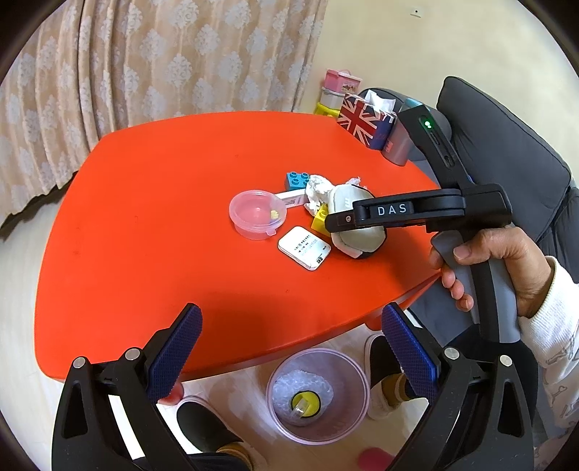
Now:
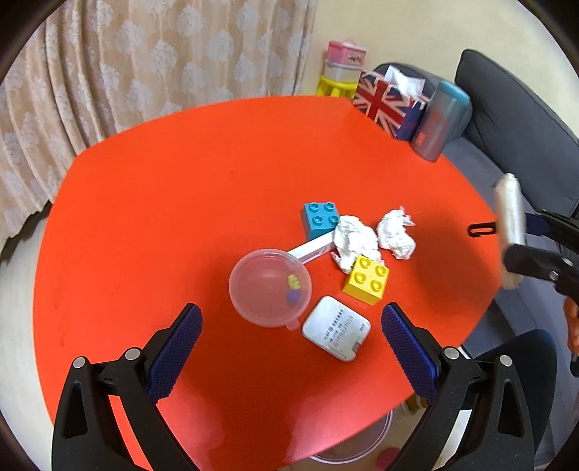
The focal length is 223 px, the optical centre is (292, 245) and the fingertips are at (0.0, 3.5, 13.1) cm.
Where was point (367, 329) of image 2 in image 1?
[328, 250]
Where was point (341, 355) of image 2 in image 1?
[307, 264]
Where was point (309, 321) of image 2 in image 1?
[284, 238]
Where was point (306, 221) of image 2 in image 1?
[287, 182]
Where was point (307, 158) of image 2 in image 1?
[293, 152]
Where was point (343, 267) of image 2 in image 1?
[311, 208]
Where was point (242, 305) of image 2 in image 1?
[236, 217]
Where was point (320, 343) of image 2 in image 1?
[291, 253]
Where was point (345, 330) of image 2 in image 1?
[311, 247]
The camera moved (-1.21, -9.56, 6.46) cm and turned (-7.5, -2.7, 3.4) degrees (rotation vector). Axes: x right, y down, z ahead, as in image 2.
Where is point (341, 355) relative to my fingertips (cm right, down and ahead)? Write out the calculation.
Same point in image 1: (307, 264)
Lens distortion: too large to triangulate
Depth by eye ≈ 15.0 cm
Right of the camera ≈ 3.7 cm
Down from the camera ≈ 8.3 cm
Offset = (right, down, depth) - fingertips = (3.7, 8.3, 15.0) - (0.0, 3.5, 13.1) = (3.7, 4.8, 1.9) cm
If I closed now, would that point be between the fingertips? no
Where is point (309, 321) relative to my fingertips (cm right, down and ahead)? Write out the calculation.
Same point in image 1: (284, 238)
Lens distortion: small
Corrected for the turn = (284, 238) rotated by (7.5, 2.7, -3.4) degrees = (293, 209)
Parallax in y = 209 - 321 = -112 px
Pixels from centre = 209 - 245 = -36 px
Depth = (focal length * move down - pixels from centre * move ahead) / parallax = (223 * (-9.56) - (-36) * 6.46) / (-112) = (-2131.88 - (-232.56)) / (-112) = -1899.32 / (-112) = 17.0 cm
Right of the camera ≈ 1.4 cm
Down from the camera ≈ 6.1 cm
Offset = (right, down, depth) - fingertips = (1.4, 6.1, 17.0) - (0.0, 3.5, 13.1) = (1.4, 2.6, 3.9) cm
If I closed now, would that point be between the fingertips? no
